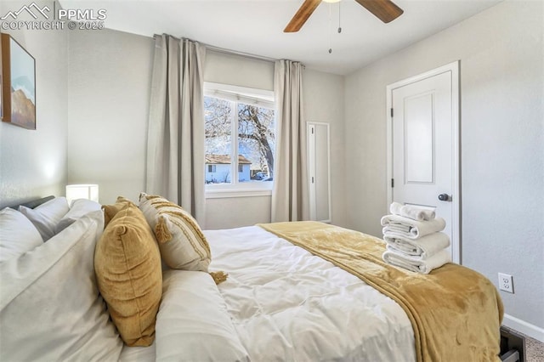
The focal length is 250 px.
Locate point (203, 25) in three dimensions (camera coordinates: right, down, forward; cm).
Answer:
(-67, -152, 248)

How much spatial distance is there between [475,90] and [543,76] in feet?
1.45

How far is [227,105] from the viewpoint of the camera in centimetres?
321

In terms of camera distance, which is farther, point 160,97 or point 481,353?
point 160,97

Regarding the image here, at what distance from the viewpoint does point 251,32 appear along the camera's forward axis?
260 cm

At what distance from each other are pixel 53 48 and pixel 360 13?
2556 millimetres

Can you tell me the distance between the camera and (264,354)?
726 millimetres

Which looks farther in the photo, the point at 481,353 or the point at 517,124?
the point at 517,124

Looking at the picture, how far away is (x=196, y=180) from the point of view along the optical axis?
9.13ft

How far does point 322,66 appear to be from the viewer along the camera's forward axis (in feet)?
11.3

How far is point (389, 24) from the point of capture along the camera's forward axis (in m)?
2.45

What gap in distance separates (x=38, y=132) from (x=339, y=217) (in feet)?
11.1

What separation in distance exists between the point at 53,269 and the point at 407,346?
1101 mm

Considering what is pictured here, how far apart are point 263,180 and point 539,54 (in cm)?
278

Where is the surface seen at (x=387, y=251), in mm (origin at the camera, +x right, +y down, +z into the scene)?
(614, 378, 1353)

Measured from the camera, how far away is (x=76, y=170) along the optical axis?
2469mm

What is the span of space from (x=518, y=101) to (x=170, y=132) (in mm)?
3090

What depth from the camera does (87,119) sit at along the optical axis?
2492 mm

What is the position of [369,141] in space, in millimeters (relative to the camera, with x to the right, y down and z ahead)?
(1295, -526, 3377)

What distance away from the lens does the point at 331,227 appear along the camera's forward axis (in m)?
2.13

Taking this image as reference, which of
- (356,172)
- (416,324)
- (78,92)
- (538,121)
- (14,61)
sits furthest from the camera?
(356,172)

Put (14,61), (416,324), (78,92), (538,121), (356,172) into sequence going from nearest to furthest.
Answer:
1. (416,324)
2. (14,61)
3. (538,121)
4. (78,92)
5. (356,172)
